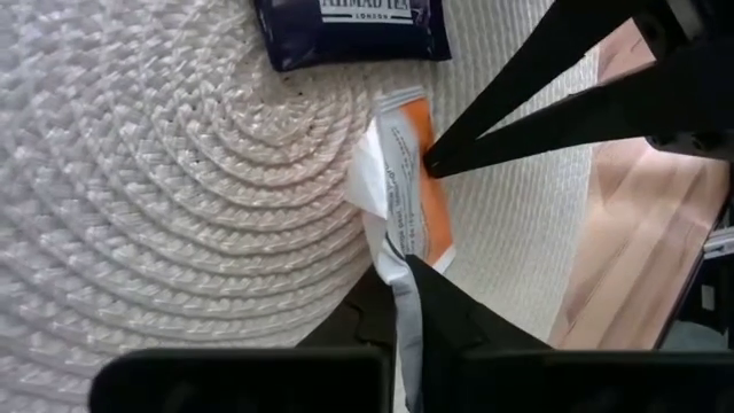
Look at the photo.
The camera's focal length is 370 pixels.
For the spot at (248, 37) and the orange-and-white sachet @ (404, 196), which is farther from the camera? Answer: the orange-and-white sachet @ (404, 196)
At what distance from the camera does the spot at (46, 302) appear? Roughly is fine. Answer: 3 inches
Depth estimate for the spot at (564, 108), please. Roughly is fine. Answer: 4 inches
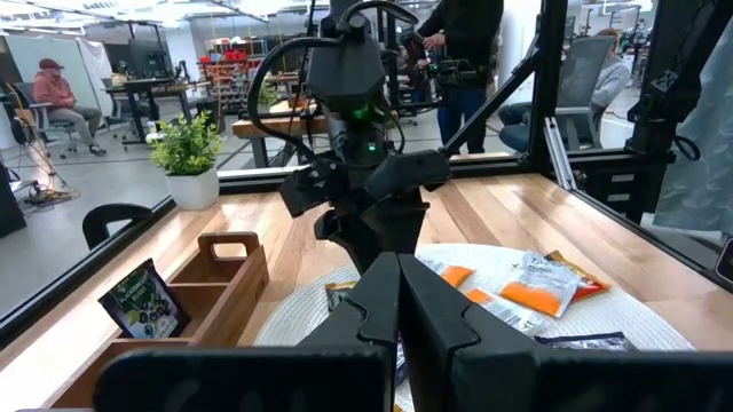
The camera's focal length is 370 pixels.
For the seated person @ (67, 97) and the spot at (699, 302), which is farther from the camera? Answer: the seated person @ (67, 97)
At what distance from the camera does the spot at (685, 311) appear? Roughly is fine. Answer: 14 inches
Depth estimate for the spot at (597, 248), please. Roughly is fine. Answer: 19 inches
